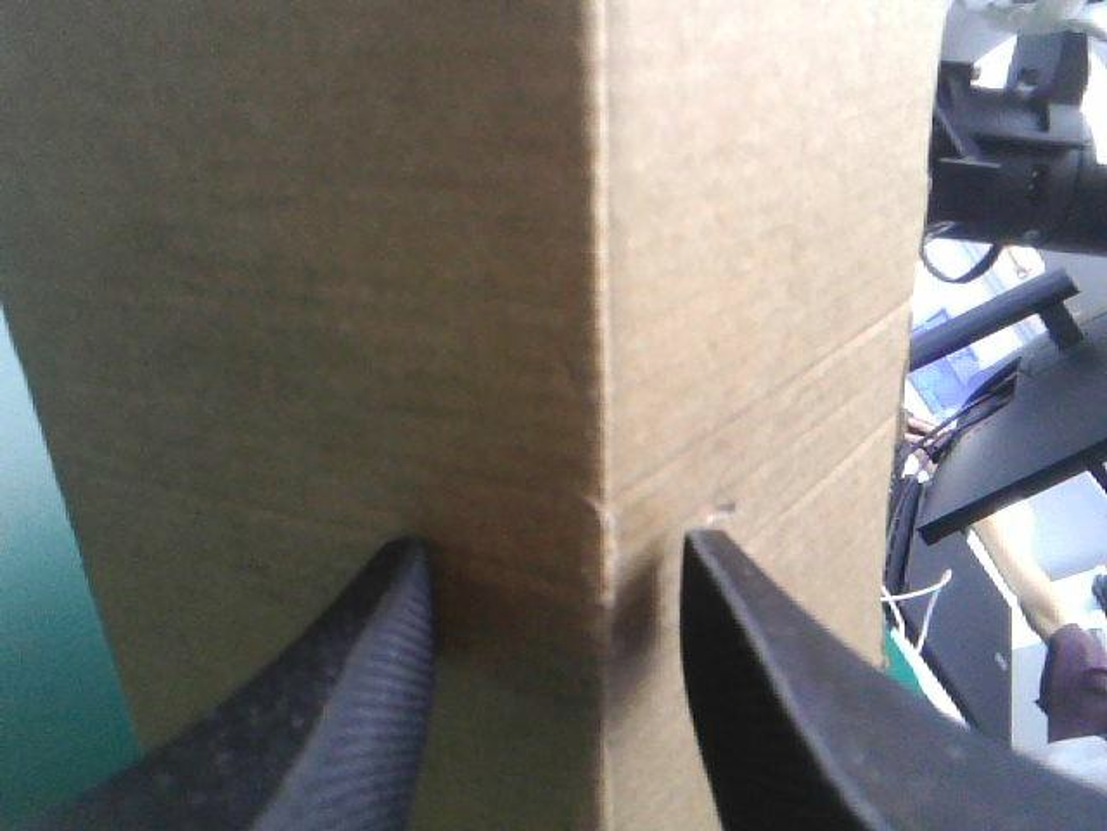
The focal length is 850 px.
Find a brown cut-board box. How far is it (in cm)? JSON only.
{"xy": [528, 284], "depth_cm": 9.9}
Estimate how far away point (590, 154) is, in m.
0.09
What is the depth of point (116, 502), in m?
0.15
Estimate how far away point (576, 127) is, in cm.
9.1
